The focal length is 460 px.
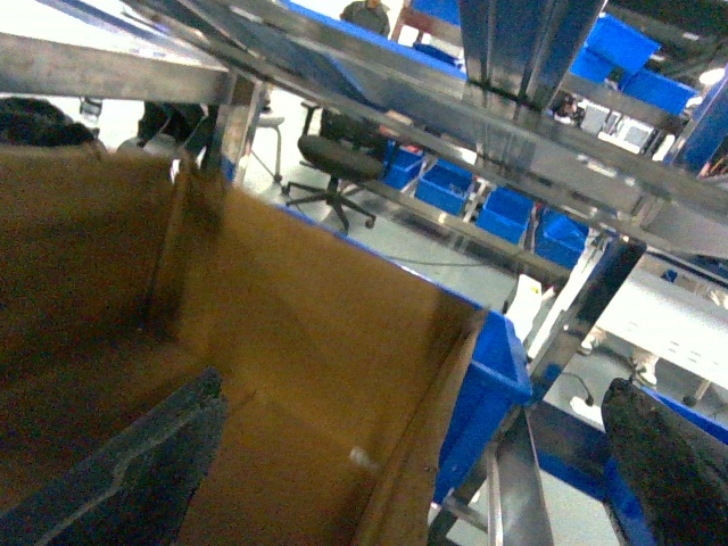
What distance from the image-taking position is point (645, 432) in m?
0.085

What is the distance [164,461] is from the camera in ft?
0.243

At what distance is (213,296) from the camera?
462 mm

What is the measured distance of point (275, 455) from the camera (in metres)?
0.407

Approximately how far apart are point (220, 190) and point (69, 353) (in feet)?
0.669

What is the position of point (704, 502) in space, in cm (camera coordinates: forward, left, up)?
(7.2, -5.3, -3.5)

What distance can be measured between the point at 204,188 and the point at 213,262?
73 millimetres

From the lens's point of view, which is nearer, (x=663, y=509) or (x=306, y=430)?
(x=663, y=509)

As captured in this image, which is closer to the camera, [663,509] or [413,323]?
[663,509]

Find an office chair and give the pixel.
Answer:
[336,165]

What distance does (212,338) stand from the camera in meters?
0.472

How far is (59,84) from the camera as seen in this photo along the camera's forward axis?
504mm

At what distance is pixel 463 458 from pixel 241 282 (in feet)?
0.996

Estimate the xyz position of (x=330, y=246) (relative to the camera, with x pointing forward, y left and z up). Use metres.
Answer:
(0.411, 0.037, 0.031)

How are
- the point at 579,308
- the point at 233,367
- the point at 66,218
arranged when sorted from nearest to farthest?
the point at 66,218 < the point at 233,367 < the point at 579,308

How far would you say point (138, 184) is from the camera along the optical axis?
1.336ft

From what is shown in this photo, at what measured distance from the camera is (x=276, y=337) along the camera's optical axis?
44.7 cm

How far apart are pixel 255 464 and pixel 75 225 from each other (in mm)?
249
